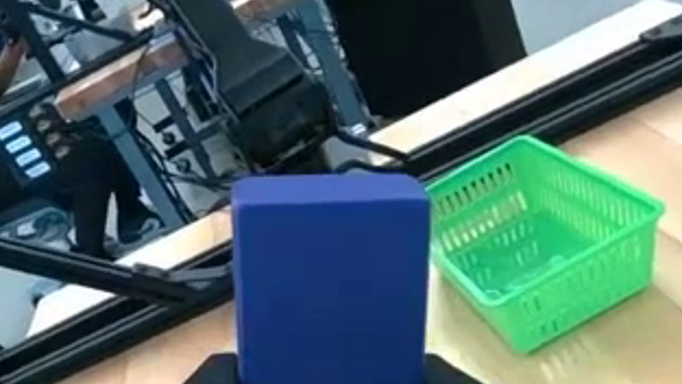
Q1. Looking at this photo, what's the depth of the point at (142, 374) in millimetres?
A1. 556

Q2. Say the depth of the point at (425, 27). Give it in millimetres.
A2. 2428

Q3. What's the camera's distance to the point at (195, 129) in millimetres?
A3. 2836

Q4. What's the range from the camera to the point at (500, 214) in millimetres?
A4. 526

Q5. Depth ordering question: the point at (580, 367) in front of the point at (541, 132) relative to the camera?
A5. Yes.

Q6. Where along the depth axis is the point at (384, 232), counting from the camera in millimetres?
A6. 88

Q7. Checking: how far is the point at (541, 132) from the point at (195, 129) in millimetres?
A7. 2371

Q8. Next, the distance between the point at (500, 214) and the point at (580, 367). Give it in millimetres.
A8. 154

